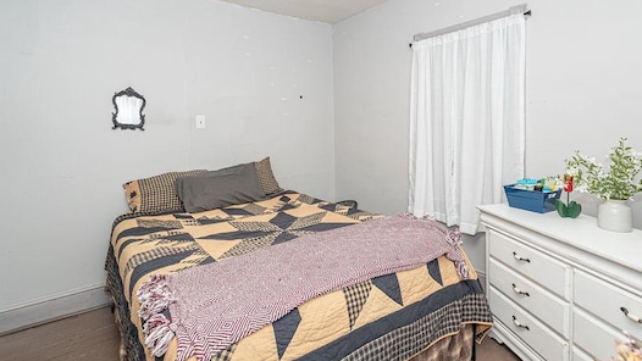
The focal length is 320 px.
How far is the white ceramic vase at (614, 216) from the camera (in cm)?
147.7
